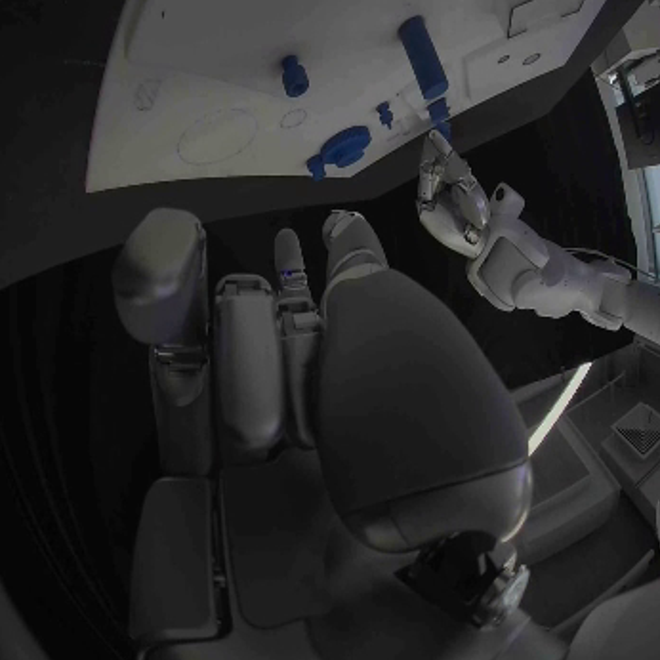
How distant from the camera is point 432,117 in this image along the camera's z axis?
22.1cm

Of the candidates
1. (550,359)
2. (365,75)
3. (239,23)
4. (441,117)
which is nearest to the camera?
(239,23)

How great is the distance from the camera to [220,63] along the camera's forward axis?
8.3 centimetres

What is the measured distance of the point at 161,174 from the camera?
15.7cm

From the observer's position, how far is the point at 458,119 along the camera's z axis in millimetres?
303

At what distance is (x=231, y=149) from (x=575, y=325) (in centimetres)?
154.8

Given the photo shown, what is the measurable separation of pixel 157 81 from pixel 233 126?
2.86 inches

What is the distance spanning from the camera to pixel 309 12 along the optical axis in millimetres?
74

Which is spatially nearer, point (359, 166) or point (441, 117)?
point (441, 117)

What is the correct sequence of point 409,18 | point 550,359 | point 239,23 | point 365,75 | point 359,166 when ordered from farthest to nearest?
point 550,359, point 359,166, point 365,75, point 409,18, point 239,23

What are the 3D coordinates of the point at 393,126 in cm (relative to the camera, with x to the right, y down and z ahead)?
(7.8, -20.0, 26.7)

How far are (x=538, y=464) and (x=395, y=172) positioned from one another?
2364mm

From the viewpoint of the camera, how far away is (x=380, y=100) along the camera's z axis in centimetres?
19.3

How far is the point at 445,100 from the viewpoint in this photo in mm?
211

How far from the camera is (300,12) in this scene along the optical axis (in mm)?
72

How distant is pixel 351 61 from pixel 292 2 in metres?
0.062

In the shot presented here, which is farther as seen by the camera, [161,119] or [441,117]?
[441,117]

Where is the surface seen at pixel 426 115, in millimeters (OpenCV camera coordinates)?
(115, -205, 248)

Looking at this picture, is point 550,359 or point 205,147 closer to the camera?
point 205,147

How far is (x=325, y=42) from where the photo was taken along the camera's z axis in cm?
9.5

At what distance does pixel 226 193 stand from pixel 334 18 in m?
0.208

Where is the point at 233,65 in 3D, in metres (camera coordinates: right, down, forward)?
(-0.047, -0.095, 0.087)

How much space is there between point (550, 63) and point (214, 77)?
384mm
